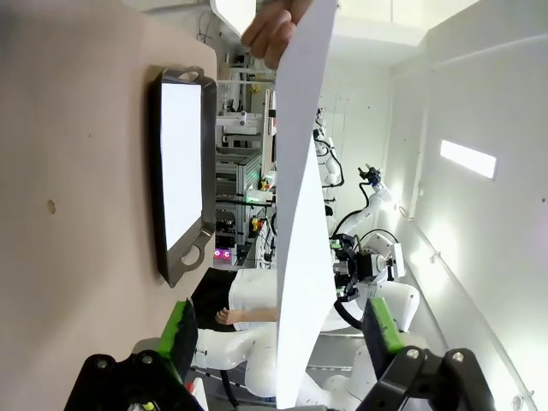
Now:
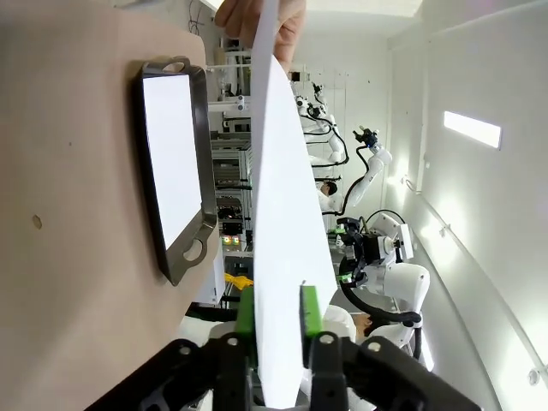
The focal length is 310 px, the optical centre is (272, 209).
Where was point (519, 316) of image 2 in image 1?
[504, 342]
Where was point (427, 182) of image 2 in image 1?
[420, 209]
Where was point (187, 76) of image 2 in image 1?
[199, 86]
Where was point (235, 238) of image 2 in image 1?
[226, 252]
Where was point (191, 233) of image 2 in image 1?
[190, 239]
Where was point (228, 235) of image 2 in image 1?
[219, 248]
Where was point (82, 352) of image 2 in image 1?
[80, 341]
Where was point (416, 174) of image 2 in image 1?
[409, 200]
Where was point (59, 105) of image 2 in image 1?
[83, 99]
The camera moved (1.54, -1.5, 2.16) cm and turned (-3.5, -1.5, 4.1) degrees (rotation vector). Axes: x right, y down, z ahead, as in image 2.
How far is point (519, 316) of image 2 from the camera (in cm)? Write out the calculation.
Match in image 1: (504, 342)
Lens distortion: too large to triangulate
Depth ≈ 168.6 cm
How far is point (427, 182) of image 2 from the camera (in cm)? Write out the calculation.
Match in image 1: (420, 209)
Lens distortion: too large to triangulate
Depth ≈ 350.2 cm
